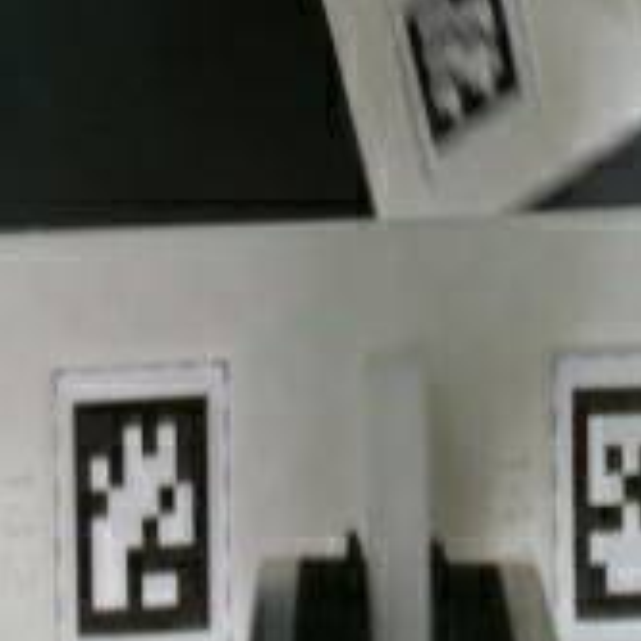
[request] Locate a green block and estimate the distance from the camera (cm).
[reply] no green block in view
[request] distance from pixel column 143, row 186 to pixel column 82, row 1 in cm?
[reply] about 2.9 cm
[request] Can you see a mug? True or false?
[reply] false
[request] Tell me the distance from the viewpoint to pixel column 616, row 71. (in cm)
[reply] about 12.7 cm
[request] Estimate how far from the lens the block at column 504, row 36 is. (in cm)
[reply] about 12.9 cm
